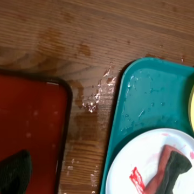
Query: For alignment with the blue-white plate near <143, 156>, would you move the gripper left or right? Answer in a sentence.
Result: To grasp the blue-white plate near <143, 156>, the jaws have to slide right.
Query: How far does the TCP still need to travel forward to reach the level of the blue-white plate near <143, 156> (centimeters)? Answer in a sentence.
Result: Looking down the gripper's axis, the fingertips are behind the blue-white plate near <143, 156> by 15.4 cm.
